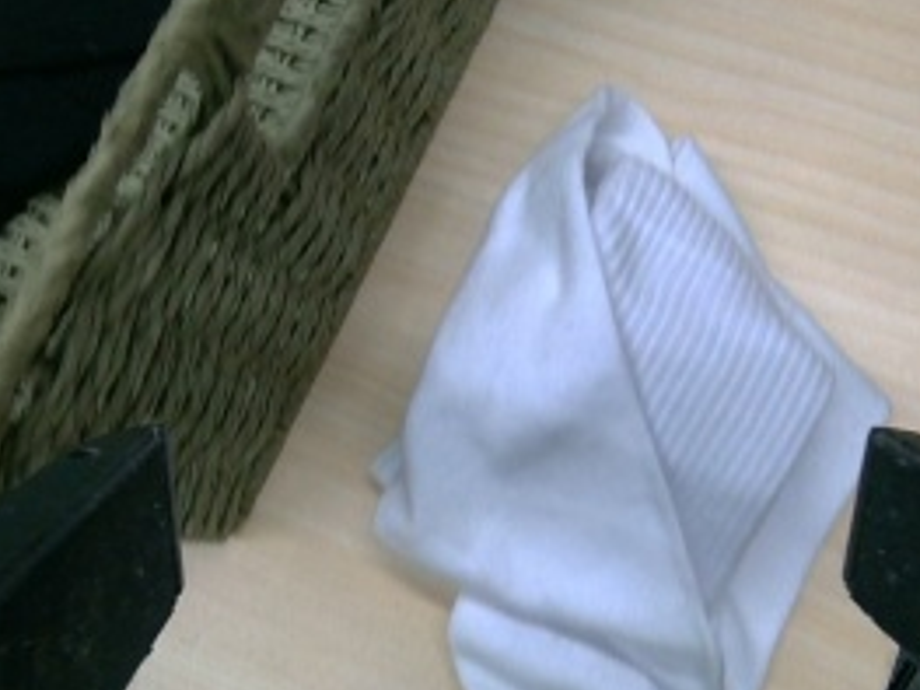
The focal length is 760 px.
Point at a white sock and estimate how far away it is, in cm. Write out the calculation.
Location: (620, 467)
Endpoints: (431, 357), (820, 541)
Size in pixels = √((820 − 431)² + (541 − 357)²) = 430 px
Physical size ≈ 11.7 cm
Distance = focal length × physical size ÷ size in pixels = 760 × 11.7 ÷ 430 = 20.7 cm
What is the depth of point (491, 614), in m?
0.21
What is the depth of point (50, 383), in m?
0.12
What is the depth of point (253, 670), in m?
0.21
